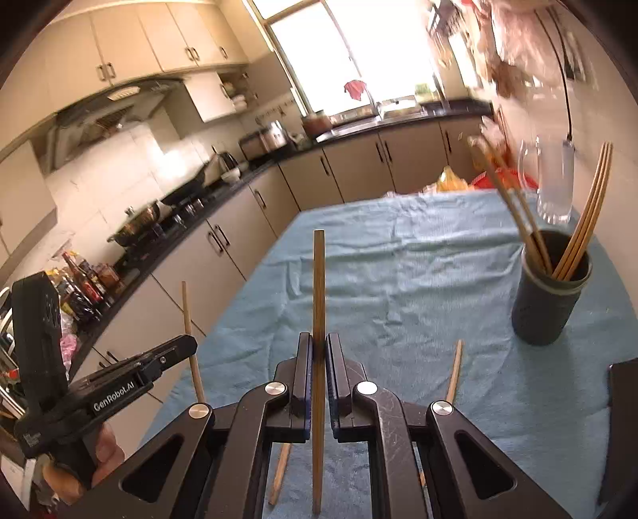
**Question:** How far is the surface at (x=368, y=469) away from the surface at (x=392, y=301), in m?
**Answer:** 0.214 m.

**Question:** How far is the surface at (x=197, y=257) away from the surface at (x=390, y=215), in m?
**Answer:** 0.891 m.

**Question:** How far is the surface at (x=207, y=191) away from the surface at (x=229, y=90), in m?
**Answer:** 0.962 m.

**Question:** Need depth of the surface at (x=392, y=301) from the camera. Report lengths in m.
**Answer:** 0.317 m.

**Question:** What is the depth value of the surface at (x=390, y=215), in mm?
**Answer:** 489 mm.

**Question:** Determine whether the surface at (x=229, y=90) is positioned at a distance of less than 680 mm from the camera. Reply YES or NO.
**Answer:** NO.

